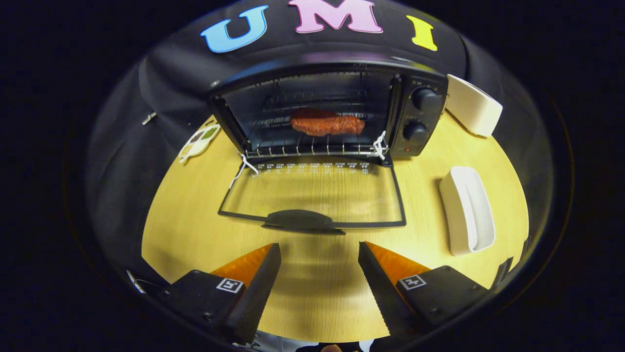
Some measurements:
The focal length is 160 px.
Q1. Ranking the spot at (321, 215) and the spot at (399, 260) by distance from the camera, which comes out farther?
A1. the spot at (321, 215)

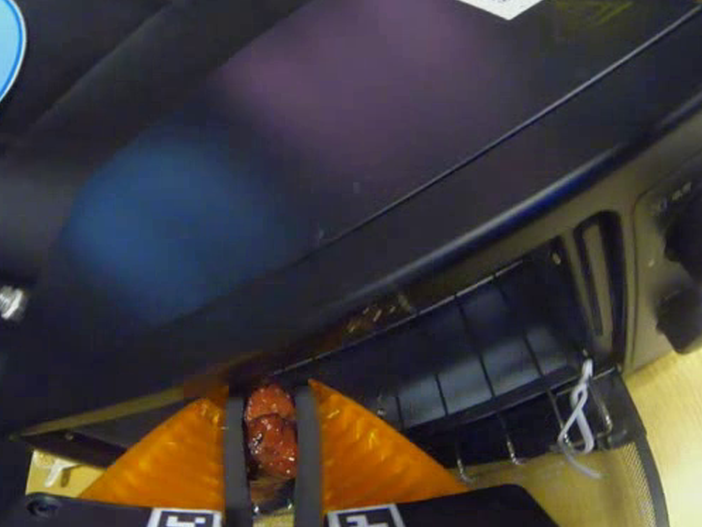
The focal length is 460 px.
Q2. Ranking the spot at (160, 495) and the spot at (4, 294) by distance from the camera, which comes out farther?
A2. the spot at (4, 294)

